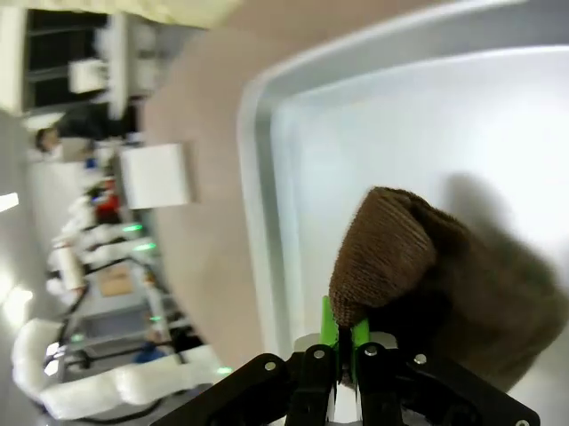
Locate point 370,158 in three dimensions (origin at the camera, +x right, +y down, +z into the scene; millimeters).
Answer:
(55, -39, 190)

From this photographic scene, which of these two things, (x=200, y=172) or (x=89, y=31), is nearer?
(x=200, y=172)

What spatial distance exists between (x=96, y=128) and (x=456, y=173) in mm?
2550

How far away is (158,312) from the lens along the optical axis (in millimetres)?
2291

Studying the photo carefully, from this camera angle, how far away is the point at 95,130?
211.7 centimetres

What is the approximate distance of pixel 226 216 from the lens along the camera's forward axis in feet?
1.375

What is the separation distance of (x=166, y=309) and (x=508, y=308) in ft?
8.288

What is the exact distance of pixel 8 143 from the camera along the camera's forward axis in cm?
367.0

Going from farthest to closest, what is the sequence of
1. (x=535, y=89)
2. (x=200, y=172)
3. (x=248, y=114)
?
(x=200, y=172)
(x=248, y=114)
(x=535, y=89)

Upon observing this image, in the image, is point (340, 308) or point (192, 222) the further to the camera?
point (192, 222)

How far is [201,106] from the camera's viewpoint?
42.8cm

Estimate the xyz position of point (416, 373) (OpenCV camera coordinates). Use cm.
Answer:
(4.1, 4.5, 8.3)

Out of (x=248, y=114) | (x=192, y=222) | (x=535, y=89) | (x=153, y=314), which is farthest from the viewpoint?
(x=153, y=314)

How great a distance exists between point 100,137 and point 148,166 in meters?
2.086

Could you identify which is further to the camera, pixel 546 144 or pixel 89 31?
pixel 89 31

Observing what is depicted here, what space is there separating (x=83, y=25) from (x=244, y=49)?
624.8 cm

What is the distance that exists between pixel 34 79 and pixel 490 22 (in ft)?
22.097

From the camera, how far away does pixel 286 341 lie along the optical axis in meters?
0.315

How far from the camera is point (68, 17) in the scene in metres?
4.032

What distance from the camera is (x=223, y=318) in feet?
1.717

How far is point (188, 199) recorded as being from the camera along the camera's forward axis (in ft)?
1.774

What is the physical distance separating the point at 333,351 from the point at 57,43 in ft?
21.661

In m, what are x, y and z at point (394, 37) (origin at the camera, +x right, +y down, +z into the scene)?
(0.059, -0.095, 0.140)
